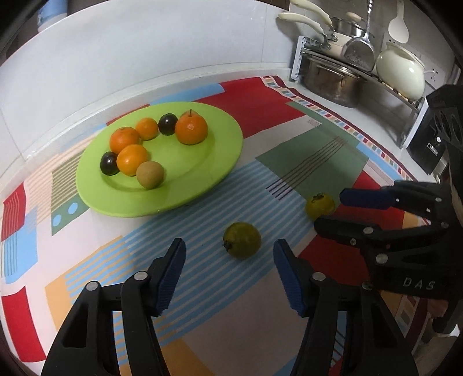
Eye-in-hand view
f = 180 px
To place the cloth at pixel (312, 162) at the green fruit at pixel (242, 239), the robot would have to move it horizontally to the left in the image.
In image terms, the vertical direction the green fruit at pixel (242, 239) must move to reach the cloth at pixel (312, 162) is up.
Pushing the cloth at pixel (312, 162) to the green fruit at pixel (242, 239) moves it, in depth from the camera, closer
